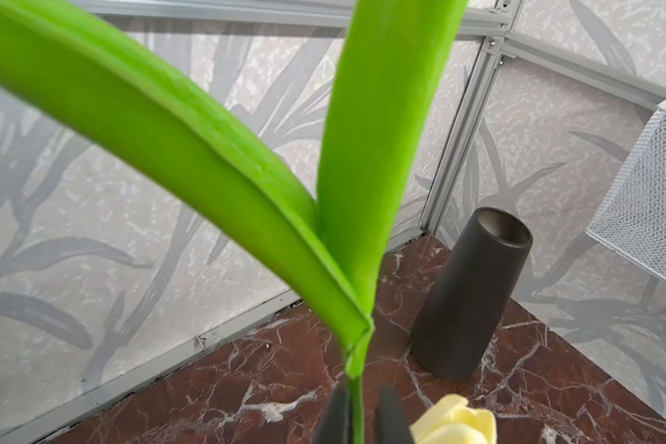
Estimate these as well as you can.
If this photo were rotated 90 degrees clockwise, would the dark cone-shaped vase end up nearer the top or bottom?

Bottom

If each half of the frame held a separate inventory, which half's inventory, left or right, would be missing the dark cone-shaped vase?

Left

